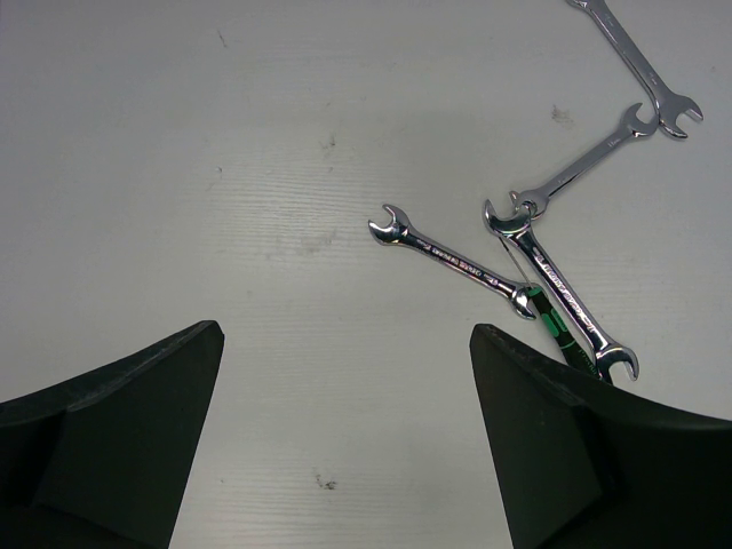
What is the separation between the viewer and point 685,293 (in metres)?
0.358

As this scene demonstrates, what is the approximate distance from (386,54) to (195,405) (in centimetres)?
34.5

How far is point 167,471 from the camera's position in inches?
4.34

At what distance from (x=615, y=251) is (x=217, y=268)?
0.324m

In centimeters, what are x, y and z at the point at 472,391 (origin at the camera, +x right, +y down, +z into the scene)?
(8.8, 8.7, 35.2)

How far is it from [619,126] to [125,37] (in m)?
0.426

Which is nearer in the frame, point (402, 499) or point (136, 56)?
point (402, 499)

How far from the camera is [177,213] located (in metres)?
0.365

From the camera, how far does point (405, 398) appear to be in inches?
13.83

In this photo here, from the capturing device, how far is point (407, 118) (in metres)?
0.372

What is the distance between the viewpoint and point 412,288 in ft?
1.178

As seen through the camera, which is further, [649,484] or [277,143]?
[277,143]

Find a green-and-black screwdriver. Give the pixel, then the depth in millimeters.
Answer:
(557,325), 346 millimeters

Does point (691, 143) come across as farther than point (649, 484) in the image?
Yes

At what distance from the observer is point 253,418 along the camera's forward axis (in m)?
0.350

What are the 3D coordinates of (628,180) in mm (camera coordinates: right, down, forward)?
(221, -84, 366)

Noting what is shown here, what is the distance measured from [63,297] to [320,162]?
0.776ft

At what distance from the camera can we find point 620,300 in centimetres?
35.8
